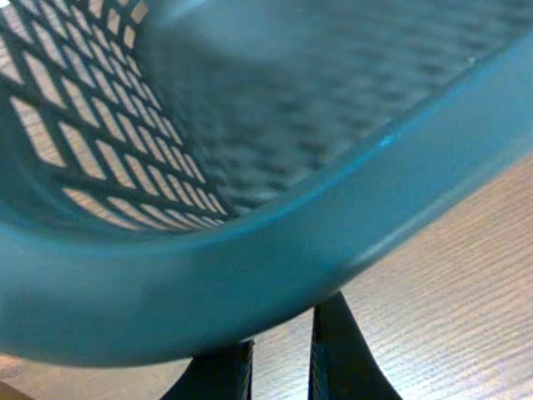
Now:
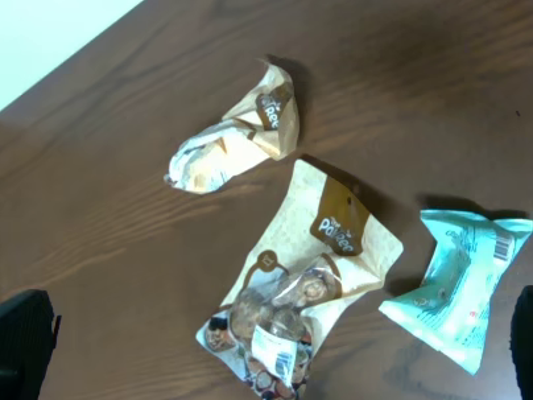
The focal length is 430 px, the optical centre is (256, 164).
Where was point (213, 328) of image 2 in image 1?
out of view
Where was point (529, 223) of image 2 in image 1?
out of view
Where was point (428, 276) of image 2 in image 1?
out of view
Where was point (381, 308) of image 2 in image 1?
out of view
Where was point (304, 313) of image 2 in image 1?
out of view
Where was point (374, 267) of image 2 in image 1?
out of view
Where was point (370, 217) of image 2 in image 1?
out of view
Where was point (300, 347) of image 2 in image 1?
out of view
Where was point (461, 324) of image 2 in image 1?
out of view
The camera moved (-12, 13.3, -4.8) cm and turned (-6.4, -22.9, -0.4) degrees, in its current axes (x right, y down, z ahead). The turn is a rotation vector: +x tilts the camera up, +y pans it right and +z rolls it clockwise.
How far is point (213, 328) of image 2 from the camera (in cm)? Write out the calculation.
In image 1: out of view, so can't triangulate
Depth ~ 46.2 cm
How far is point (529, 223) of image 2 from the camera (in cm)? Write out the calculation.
In image 1: out of view, so can't triangulate
Depth ~ 34.1 cm
